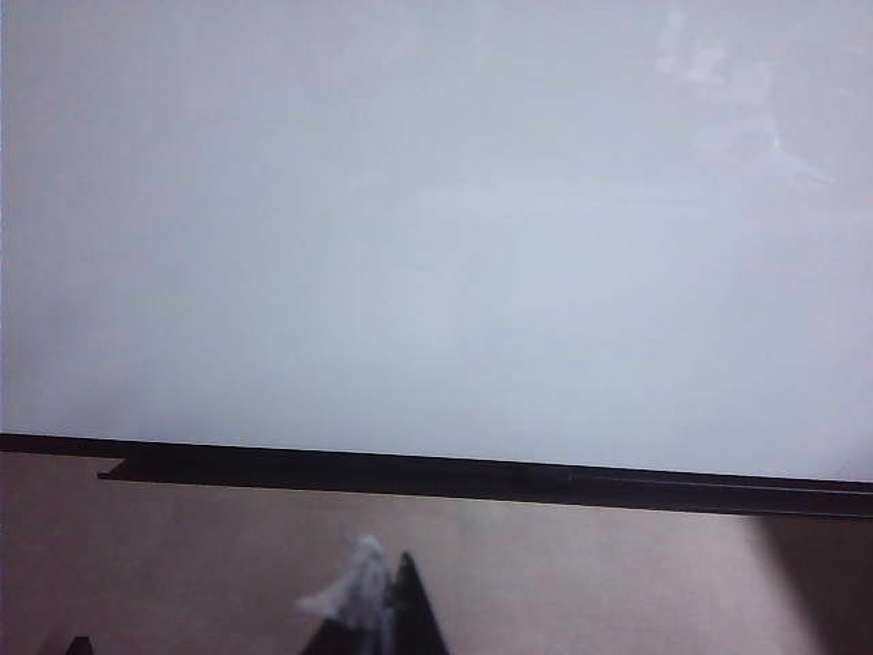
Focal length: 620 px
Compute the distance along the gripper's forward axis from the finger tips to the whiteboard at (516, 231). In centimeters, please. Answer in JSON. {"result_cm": 29.4}
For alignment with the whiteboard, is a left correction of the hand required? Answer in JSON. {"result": false}
